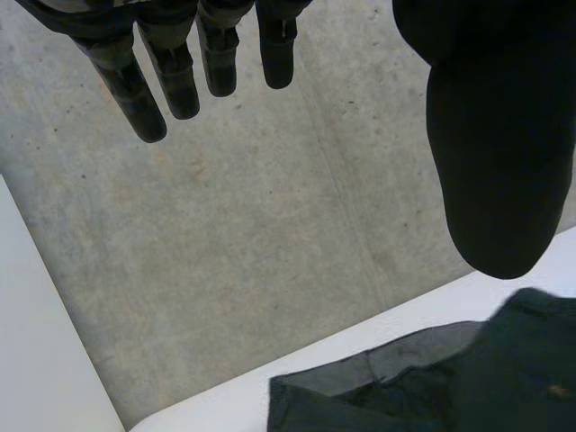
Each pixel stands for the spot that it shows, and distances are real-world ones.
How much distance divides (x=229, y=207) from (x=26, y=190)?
362 mm

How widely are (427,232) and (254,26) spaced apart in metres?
0.53

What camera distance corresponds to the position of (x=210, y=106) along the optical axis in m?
0.66

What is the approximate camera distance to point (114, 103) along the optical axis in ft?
2.08

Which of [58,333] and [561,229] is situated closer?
[58,333]

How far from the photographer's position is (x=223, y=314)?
69.1 centimetres

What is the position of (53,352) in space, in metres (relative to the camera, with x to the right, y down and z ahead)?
(-0.384, 0.218, 0.571)

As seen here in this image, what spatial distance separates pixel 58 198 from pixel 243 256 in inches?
13.80

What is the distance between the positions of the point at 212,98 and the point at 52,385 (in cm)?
54.5

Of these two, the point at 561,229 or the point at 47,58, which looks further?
the point at 561,229

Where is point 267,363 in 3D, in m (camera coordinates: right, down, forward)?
(-0.042, 0.291, 0.710)

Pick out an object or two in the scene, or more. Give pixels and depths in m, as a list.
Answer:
- pale white panel (45, 342): 0.562 m

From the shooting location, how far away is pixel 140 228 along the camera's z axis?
2.157ft

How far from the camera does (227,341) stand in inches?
27.42

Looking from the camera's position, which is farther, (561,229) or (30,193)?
(561,229)

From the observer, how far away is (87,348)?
0.66 meters

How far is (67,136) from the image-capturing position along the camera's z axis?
2.062 ft

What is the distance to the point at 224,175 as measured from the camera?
67.1 centimetres
